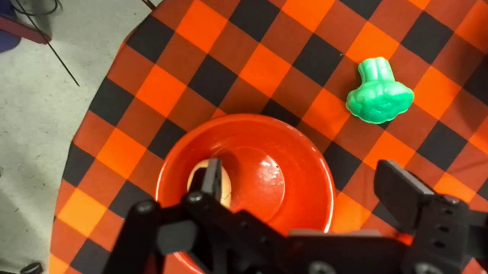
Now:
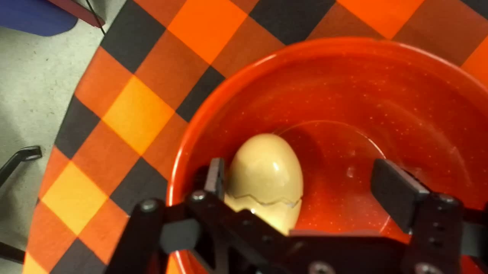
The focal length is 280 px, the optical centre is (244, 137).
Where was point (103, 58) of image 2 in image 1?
[92, 117]
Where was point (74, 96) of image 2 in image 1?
[73, 143]
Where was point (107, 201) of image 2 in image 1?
[106, 211]
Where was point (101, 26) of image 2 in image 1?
[48, 42]
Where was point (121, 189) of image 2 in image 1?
[115, 202]
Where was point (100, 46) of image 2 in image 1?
[89, 109]
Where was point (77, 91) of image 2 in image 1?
[75, 140]
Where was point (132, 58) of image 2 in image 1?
[113, 116]
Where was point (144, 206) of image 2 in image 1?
on the gripper
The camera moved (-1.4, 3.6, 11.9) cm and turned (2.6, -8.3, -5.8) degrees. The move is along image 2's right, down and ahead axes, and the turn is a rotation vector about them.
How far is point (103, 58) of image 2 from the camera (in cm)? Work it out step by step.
Match in image 1: (92, 117)
Lens distortion: small
Corrected for the turn = (92, 117) rotated by (-2.6, 8.3, 5.8) degrees = (143, 118)
Shift in y = 118 - 58 = 60 px
Pixels from centre = 118 - 137 = -19 px
Depth = (focal length * move down - pixels from centre * move ahead) / shift = (280 * 3.6 - (-19) * 11.9) / 60 = (1008 - (-226.1)) / 60 = 1234.1 / 60 = 20.6 cm
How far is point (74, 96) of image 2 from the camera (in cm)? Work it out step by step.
Match in image 1: (73, 143)
Lens distortion: small
Corrected for the turn = (73, 143) rotated by (-2.6, 8.3, 5.8) degrees = (124, 141)
Shift in x = 124 - 74 = 50 px
Pixels from centre = 124 - 244 = -120 px
Depth = (focal length * move right - pixels from centre * move ahead) / shift = (280 * (-1.4) - (-120) * 11.9) / 50 = (-392 - (-1428)) / 50 = 1036 / 50 = 20.7 cm
